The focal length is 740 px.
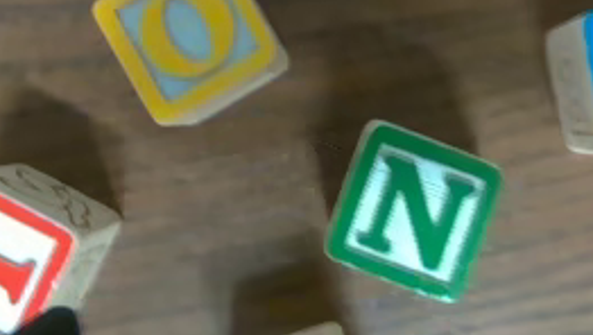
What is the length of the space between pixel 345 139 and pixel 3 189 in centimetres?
7.6

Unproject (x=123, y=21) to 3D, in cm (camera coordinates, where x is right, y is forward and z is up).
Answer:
(-3.5, 15.2, 3.0)

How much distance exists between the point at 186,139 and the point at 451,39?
69 millimetres

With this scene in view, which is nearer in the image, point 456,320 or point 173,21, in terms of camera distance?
point 173,21

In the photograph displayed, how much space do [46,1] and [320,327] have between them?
0.104m

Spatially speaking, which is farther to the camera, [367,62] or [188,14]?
[367,62]

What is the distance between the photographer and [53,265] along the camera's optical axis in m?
0.156

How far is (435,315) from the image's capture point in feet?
0.590

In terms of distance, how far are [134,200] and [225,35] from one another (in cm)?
5.4

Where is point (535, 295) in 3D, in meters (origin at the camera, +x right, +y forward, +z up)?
(0.058, 0.178, -0.031)

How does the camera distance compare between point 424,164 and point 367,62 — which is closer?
point 424,164

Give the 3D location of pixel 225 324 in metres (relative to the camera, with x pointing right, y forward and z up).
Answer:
(-0.017, 0.184, -0.038)

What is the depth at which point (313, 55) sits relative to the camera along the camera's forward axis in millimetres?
179

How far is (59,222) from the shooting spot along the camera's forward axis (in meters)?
0.156

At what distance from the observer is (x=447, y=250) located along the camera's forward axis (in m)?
0.149

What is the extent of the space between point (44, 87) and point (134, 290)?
0.055 metres

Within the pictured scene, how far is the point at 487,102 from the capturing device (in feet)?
0.577

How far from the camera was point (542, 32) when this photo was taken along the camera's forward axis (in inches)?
6.84

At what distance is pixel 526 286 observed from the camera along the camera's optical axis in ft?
0.583

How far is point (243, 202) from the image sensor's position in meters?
0.182
